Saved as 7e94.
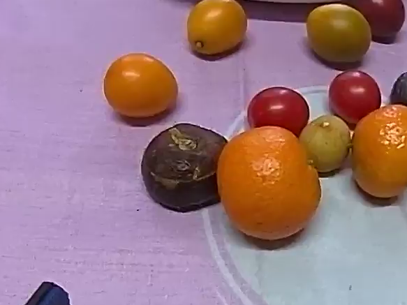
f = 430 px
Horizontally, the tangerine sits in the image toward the right.
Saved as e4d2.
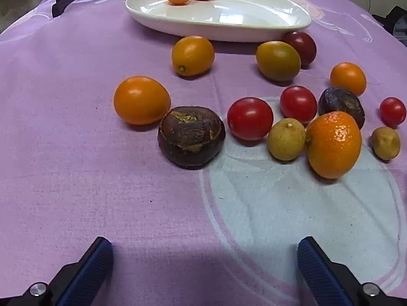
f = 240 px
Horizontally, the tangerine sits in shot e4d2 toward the right.
